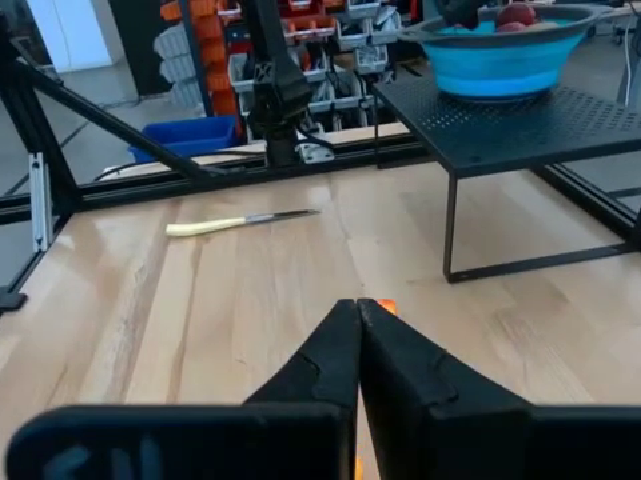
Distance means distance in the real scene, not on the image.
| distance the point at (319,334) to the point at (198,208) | 61.0 centimeters |
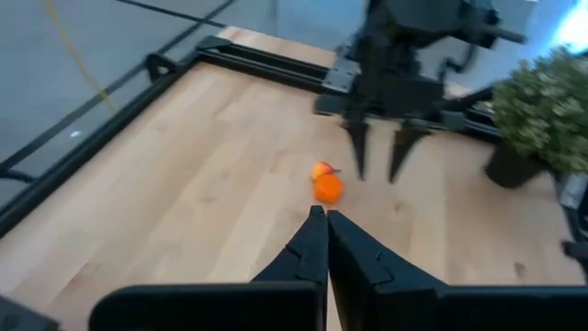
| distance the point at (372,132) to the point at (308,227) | 48.9 centimeters |
